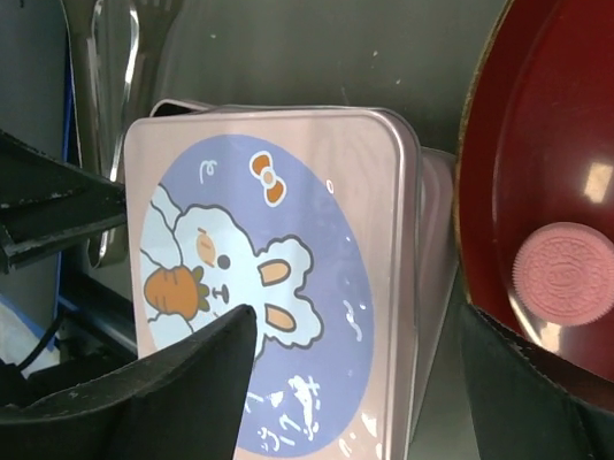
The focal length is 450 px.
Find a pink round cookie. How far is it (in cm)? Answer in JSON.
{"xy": [568, 267], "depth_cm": 19.4}
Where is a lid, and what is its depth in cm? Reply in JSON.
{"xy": [279, 212], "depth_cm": 19.8}
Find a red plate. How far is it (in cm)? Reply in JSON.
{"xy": [601, 110], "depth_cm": 18.4}
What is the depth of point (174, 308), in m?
0.252
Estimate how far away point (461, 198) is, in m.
0.198
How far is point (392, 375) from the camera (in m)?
0.180
